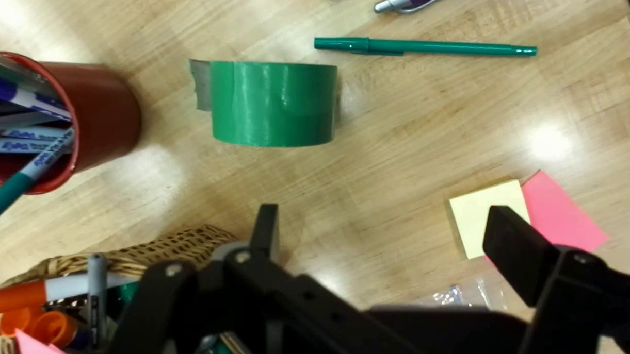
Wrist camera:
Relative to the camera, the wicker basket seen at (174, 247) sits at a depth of 0.266 metres.
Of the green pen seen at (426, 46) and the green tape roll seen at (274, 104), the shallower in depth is the green tape roll.
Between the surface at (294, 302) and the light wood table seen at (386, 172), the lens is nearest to the surface at (294, 302).
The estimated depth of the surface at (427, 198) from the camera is 0.305 metres.
